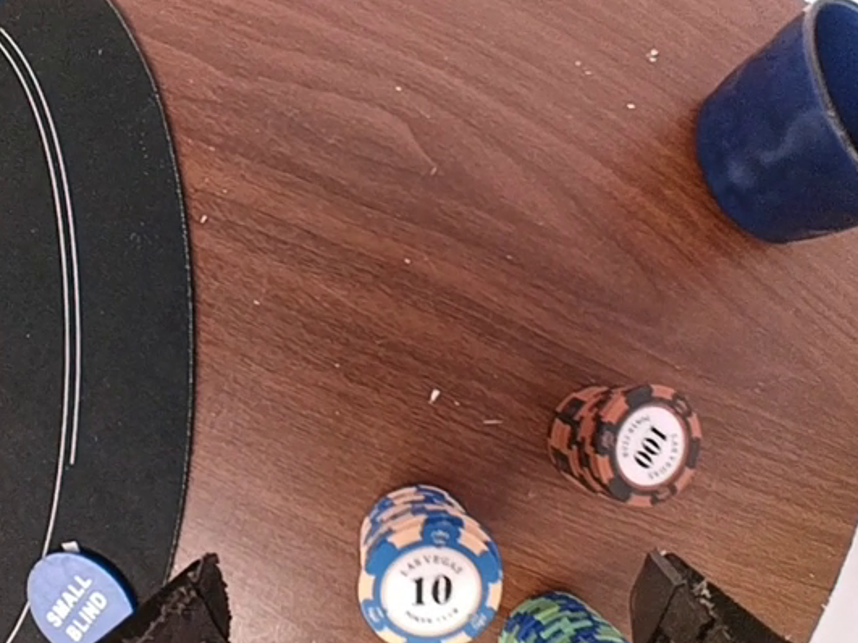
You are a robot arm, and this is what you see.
the dark blue mug at x=816, y=136 separation from fingertips:
17.9 centimeters
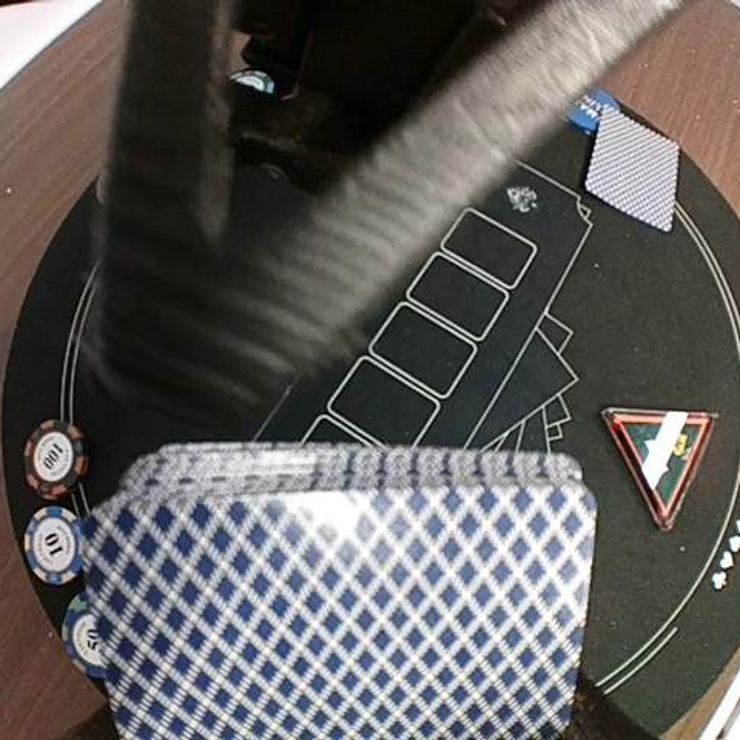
the triangle at x=660, y=443 separation from fingertips:
21.1 centimeters
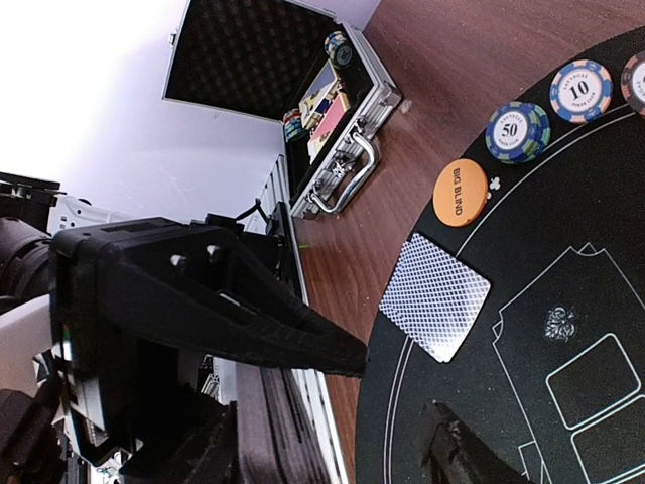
the orange BIG BLIND button at x=462, y=184 separation from fingertips:
18.6 centimeters
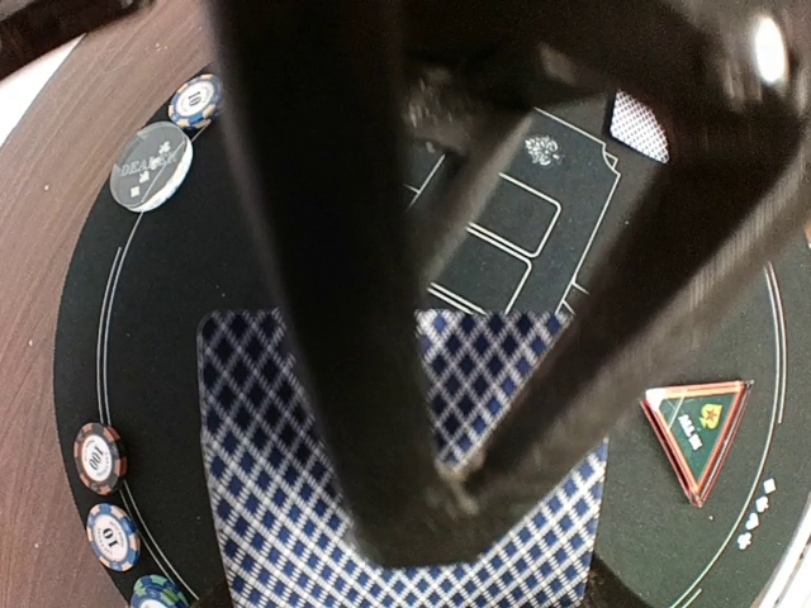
the triangle at x=693, y=418 separation from fingertips:
15.7 centimeters
